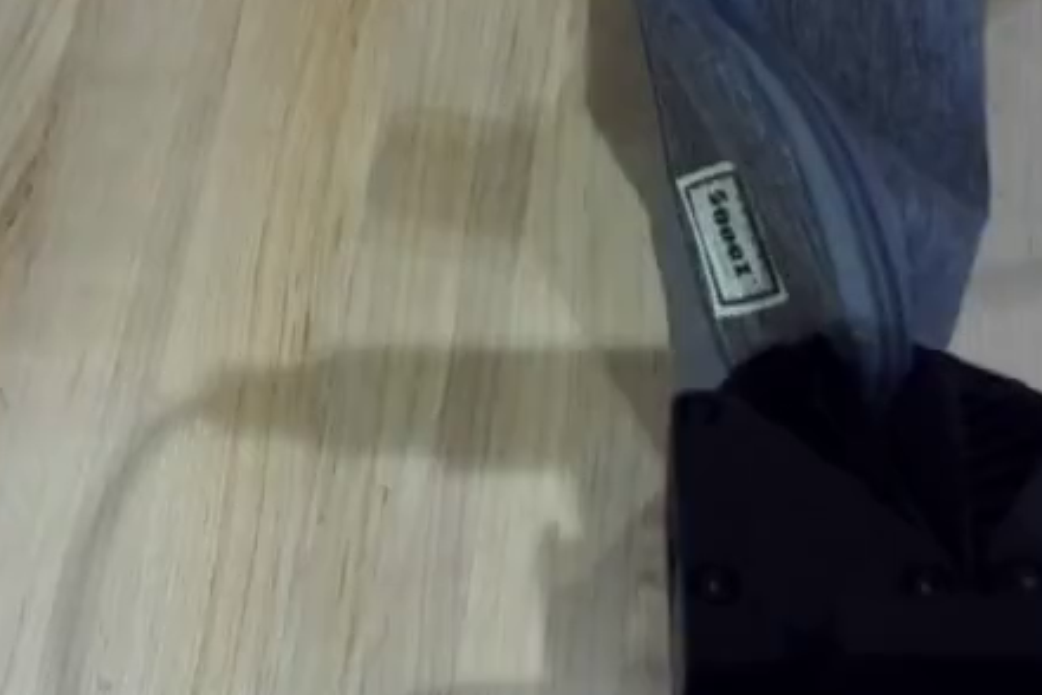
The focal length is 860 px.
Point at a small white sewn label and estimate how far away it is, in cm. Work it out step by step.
Location: (743, 280)
Opposite edges: (705, 168), (752, 311)
Span in pixels = sqrt((752 - 705)**2 + (311 - 168)**2) = 151 px
True span ~ 3.3 cm
Distance from the camera = focal length * true span / span in pixels = 860 * 3.3 / 151 = 18.8 cm
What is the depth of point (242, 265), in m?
0.241
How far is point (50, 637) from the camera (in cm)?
22.0
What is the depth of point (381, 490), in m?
0.234
